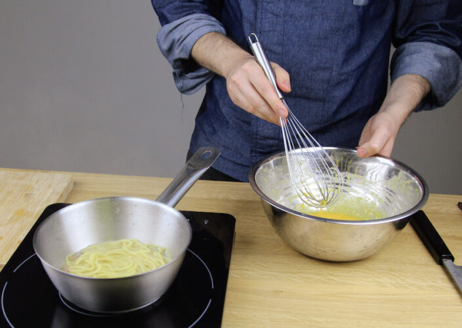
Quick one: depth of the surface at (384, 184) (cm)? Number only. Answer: 107.0
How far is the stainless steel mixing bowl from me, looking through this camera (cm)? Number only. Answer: 110.1
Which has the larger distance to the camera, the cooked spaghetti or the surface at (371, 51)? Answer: surface at (371, 51)
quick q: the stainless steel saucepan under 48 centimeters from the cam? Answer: No.
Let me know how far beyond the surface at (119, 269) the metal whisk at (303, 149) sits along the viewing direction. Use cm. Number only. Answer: 19.7
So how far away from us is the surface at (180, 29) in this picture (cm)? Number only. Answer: 119.5
